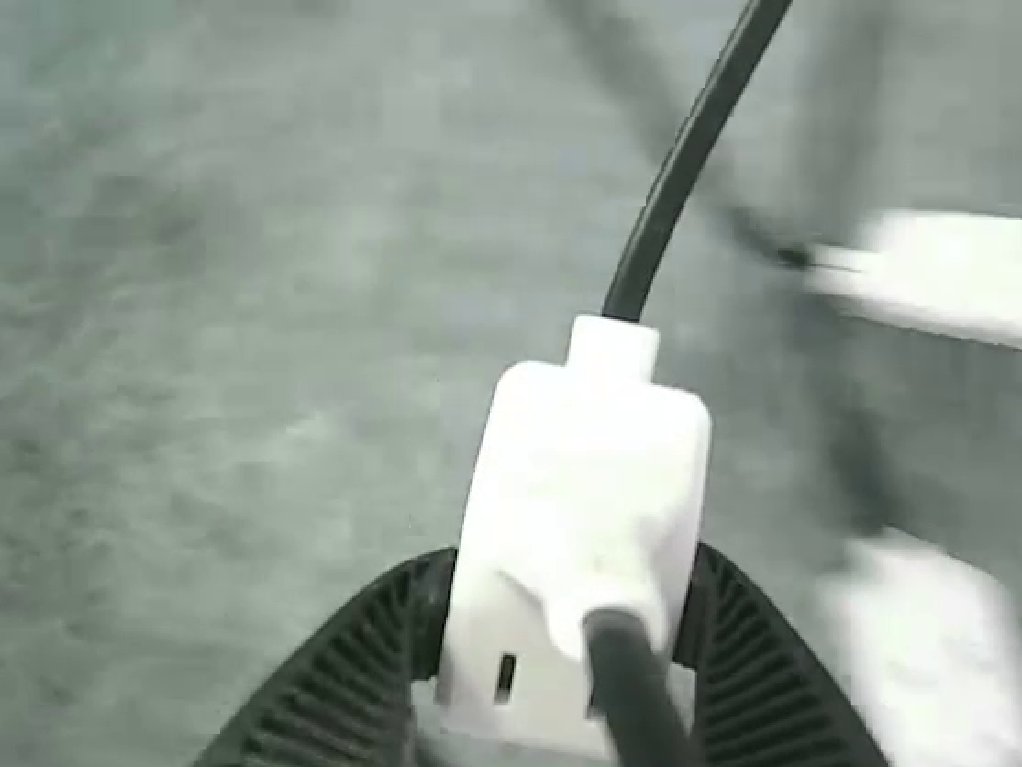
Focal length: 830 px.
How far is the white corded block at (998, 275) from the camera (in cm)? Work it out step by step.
Real size ~ 2.4 cm
Opposite edges: (989, 342), (1007, 216)
Size in the image = sqrt((1007 - 989)**2 + (342 - 216)**2) = 127 px
Depth = focal length * real size / size in the image = 830 * 2.4 / 127 = 15.7 cm
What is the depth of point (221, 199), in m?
0.186
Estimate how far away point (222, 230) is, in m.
0.186
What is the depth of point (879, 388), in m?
0.190
